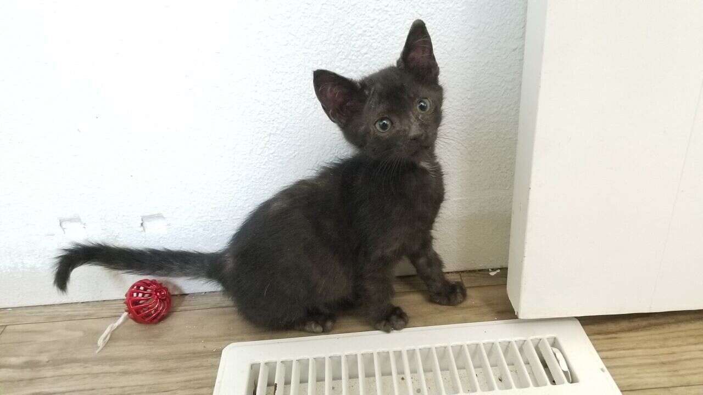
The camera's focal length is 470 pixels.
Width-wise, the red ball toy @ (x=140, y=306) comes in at 0.037 m.
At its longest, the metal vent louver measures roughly 0.286 m.
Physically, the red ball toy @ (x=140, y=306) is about 0.083 m in length.
